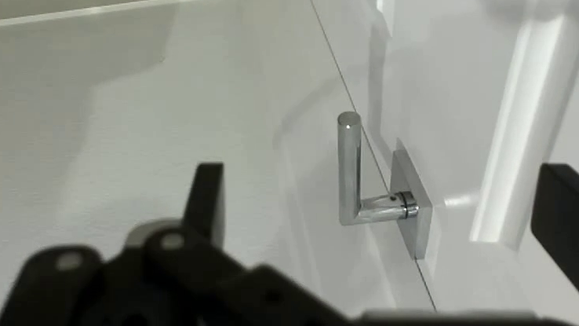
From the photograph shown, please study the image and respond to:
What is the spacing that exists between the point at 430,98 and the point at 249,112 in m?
0.51

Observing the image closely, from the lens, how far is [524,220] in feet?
1.11

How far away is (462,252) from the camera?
422 mm

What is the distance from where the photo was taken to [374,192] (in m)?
0.59

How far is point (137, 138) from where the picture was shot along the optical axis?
0.90 meters

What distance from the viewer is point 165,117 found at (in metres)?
0.93

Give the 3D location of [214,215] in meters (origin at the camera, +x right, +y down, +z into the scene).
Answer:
(-0.017, 0.012, 0.129)

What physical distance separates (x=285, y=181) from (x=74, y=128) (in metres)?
0.47

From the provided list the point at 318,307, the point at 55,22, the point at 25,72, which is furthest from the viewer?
the point at 55,22

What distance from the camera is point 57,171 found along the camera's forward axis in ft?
2.80

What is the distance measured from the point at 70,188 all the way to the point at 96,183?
37mm

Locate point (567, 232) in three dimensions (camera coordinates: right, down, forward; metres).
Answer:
(0.069, 0.017, 0.148)

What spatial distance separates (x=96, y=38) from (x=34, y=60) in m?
0.12

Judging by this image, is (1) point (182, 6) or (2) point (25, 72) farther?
(1) point (182, 6)

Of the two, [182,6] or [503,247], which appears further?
[182,6]

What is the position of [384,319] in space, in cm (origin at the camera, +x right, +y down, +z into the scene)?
(1.6, 2.6, 10.0)

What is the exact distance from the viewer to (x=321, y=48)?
777 mm

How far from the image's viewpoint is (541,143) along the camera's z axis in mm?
298

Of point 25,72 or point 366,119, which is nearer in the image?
point 366,119

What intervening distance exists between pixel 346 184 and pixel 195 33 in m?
0.75

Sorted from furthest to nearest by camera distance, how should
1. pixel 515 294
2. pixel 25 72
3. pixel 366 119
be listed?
1. pixel 25 72
2. pixel 366 119
3. pixel 515 294

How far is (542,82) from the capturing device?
275 millimetres

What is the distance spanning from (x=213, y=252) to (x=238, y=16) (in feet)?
3.62
